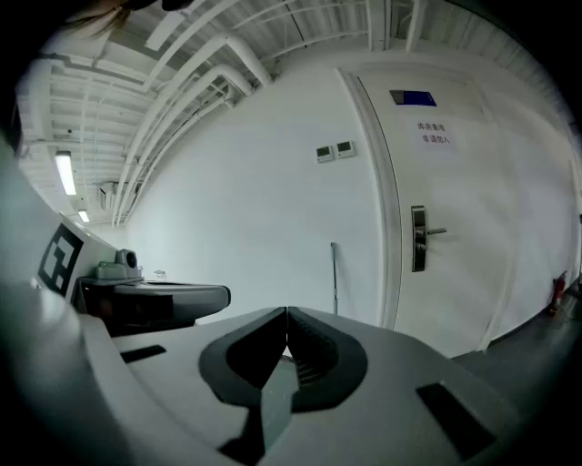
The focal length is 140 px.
What's the depth to pixel (380, 146) in cm? Answer in JSON. Answer: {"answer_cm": 55.6}
Does pixel (194, 244) lie farther from the camera than pixel (235, 159)? Answer in JSON. Answer: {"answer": true}
Answer this for the image: pixel (327, 246) closer to the camera than pixel (216, 234)? Answer in JSON. Answer: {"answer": true}
I'd like the distance from the camera to pixel (252, 248). Report lengths in cm. Answer in JSON. Answer: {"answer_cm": 92.3}
What is the distance between pixel (327, 246) and pixel (187, 151), measured point to point in cm? Answer in JSON. Answer: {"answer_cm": 165.6}
Please report the distance between the lens and pixel (187, 151). Report lengths in cm. Answer in JSON. Answer: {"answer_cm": 113.0}
